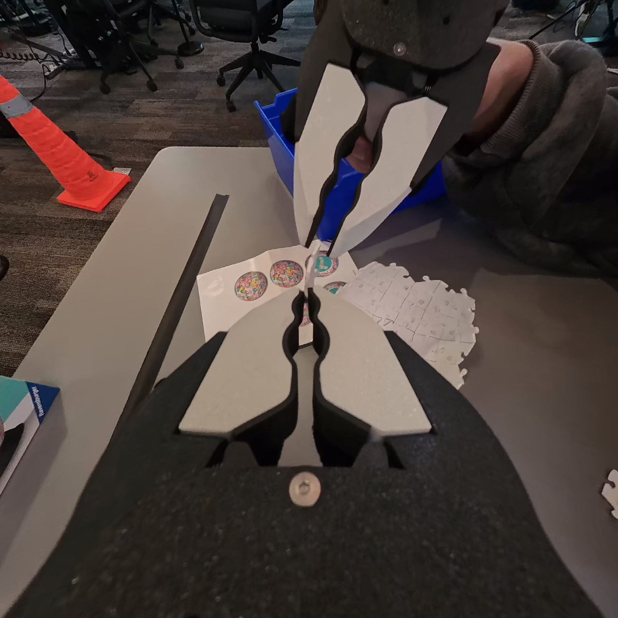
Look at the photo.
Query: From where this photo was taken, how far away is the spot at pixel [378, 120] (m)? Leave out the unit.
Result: 0.161
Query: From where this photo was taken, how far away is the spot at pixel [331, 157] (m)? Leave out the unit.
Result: 0.139
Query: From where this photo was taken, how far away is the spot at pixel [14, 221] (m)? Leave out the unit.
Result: 1.460
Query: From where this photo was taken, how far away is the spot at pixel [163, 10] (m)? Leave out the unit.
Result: 2.481
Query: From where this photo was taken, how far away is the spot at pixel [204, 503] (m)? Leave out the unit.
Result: 0.047
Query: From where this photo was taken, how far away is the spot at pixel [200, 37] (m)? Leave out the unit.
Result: 2.497
